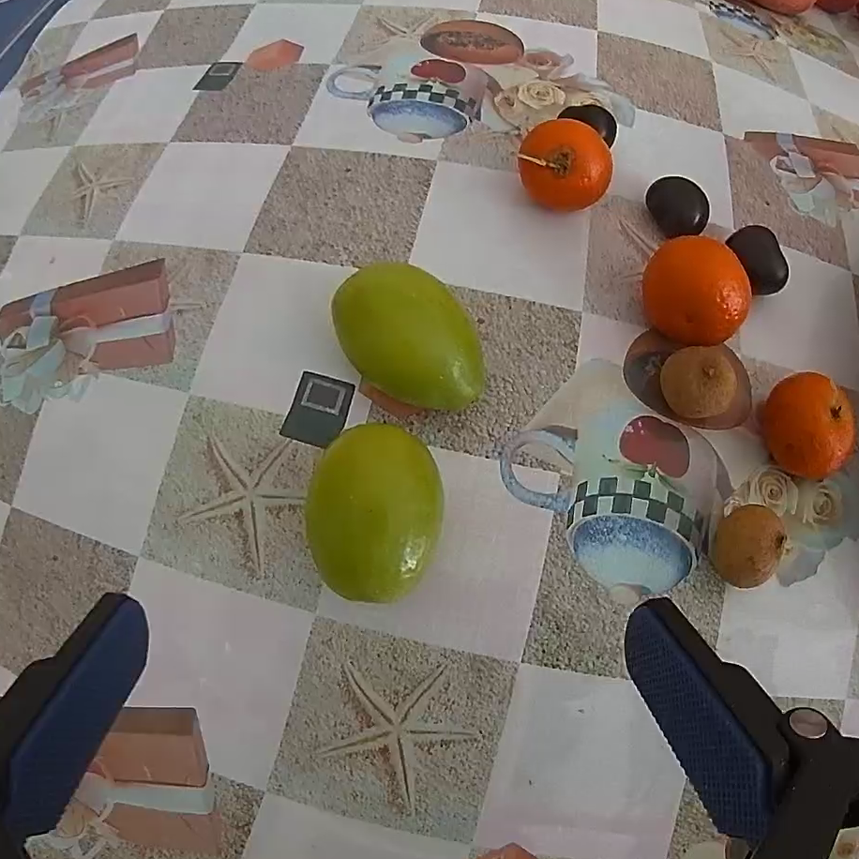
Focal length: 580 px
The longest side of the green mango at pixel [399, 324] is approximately 2 inches.
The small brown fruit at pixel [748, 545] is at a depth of 6 inches.
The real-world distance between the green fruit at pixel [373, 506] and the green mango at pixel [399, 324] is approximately 2 inches.
